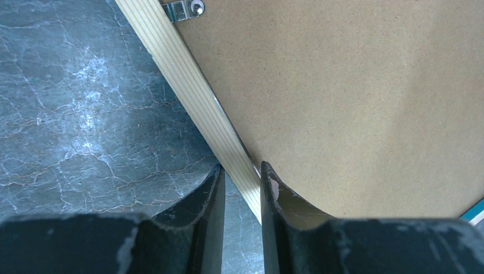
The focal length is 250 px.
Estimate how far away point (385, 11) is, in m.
0.149
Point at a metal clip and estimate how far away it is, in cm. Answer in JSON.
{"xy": [180, 14], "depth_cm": 11.6}
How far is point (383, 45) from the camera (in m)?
0.157
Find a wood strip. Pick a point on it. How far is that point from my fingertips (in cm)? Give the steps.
Where the fingertips would meet: pixel (242, 168), depth ≈ 14.9 cm
Wood strip: pixel (155, 31), depth ≈ 11.0 cm
Forward = object depth - fingertip depth = 11.0 - 14.9 = -3.9 cm
Right of the fingertips ≈ -3.9 cm
Down from the fingertips ≈ -6.6 cm
Total distance = √(forward² + right² + down²) = √((-3.9)² + (-3.9)² + (-6.6)²) = 8.6 cm
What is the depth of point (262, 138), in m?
0.155
